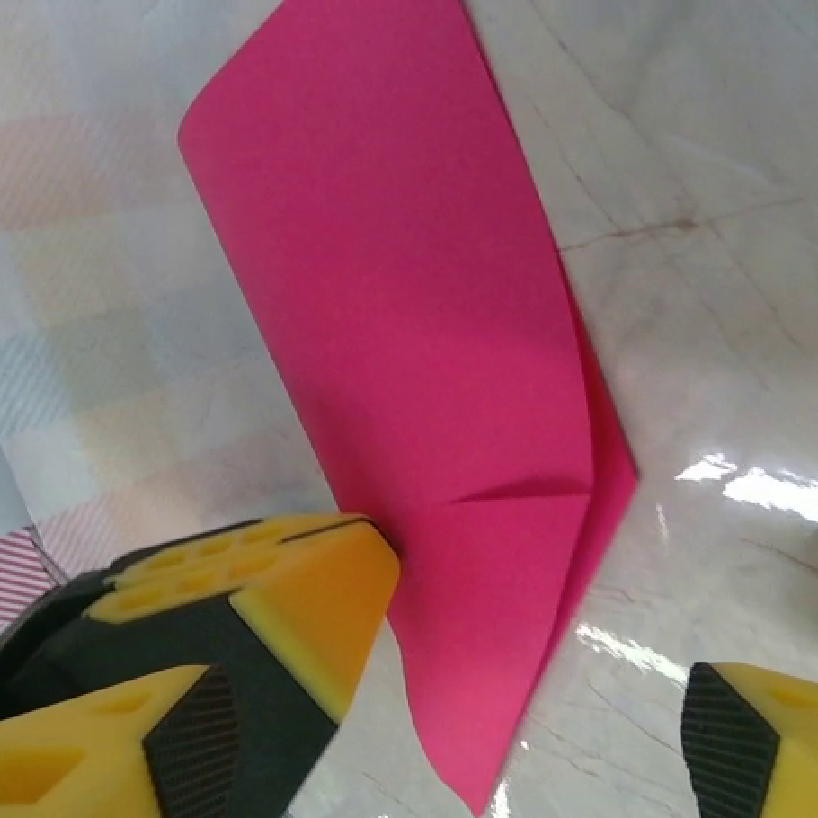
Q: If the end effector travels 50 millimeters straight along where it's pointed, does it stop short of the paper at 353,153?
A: yes
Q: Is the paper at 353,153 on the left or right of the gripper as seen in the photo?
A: Easy: left.
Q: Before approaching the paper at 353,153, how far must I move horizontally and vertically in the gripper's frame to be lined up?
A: It's 19 millimeters left and 62 millimeters up.
